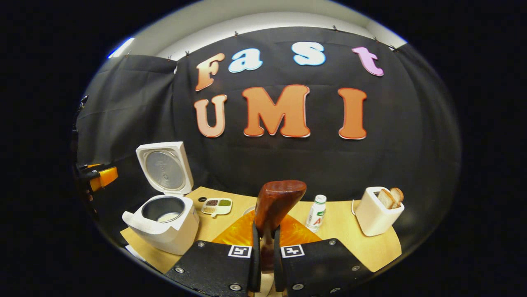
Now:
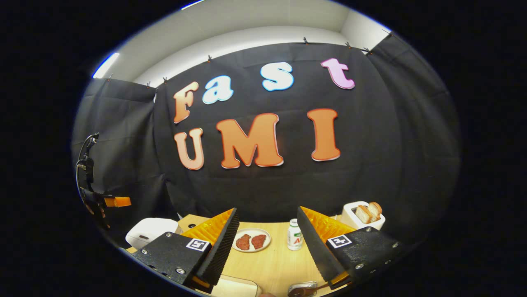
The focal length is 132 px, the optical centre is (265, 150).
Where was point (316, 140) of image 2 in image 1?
[345, 117]
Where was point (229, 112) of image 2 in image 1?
[257, 81]
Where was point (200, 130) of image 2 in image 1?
[224, 97]
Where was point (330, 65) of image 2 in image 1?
[361, 52]
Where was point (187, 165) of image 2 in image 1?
[205, 133]
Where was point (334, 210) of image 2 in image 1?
[351, 194]
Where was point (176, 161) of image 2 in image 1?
[193, 129]
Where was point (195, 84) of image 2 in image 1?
[221, 55]
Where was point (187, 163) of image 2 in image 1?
[206, 131]
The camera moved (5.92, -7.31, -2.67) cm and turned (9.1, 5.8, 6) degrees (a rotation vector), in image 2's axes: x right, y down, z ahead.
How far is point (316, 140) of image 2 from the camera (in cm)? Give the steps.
Same point in image 1: (345, 117)
Lens distortion: too large to triangulate
Depth by eye ≈ 66.4 cm
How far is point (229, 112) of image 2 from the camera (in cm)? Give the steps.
Same point in image 1: (257, 81)
Lens distortion: too large to triangulate
Depth by eye ≈ 73.2 cm
